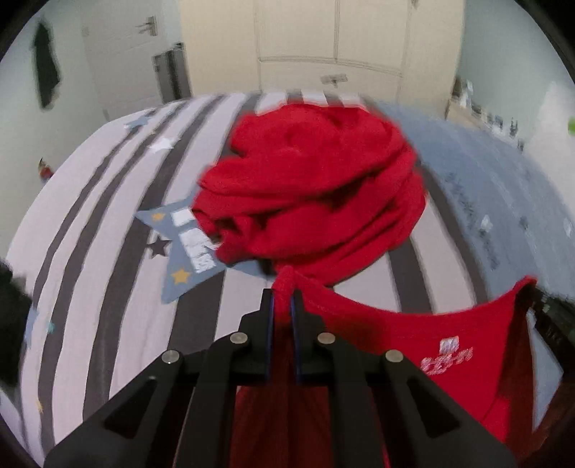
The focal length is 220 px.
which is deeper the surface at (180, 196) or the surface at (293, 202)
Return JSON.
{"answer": "surface at (180, 196)"}
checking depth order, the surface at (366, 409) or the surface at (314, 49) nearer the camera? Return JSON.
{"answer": "surface at (366, 409)"}
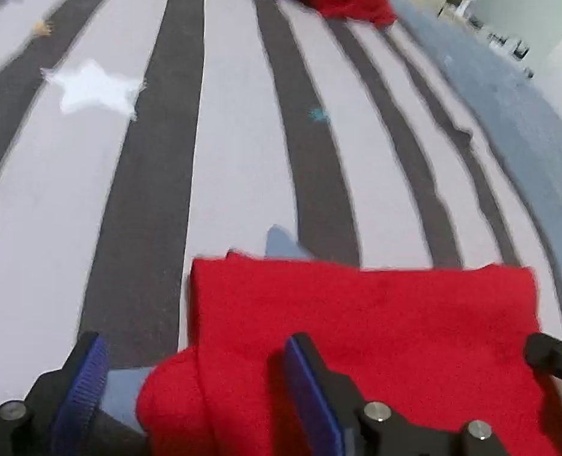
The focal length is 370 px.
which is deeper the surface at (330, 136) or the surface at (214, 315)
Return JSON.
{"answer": "surface at (330, 136)"}
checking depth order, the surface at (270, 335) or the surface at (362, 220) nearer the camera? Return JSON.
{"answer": "surface at (270, 335)"}
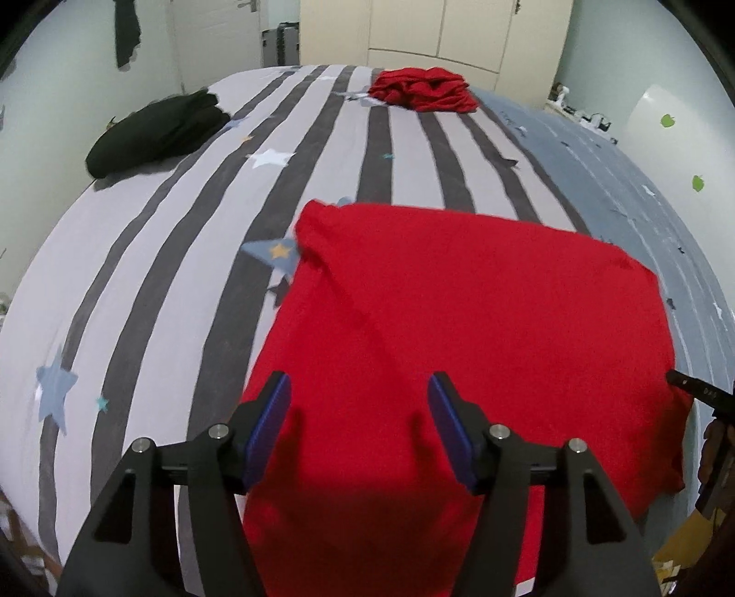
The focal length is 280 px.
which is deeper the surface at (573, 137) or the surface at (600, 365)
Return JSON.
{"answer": "surface at (573, 137)"}
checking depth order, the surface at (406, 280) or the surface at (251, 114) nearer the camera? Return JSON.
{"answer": "surface at (406, 280)"}
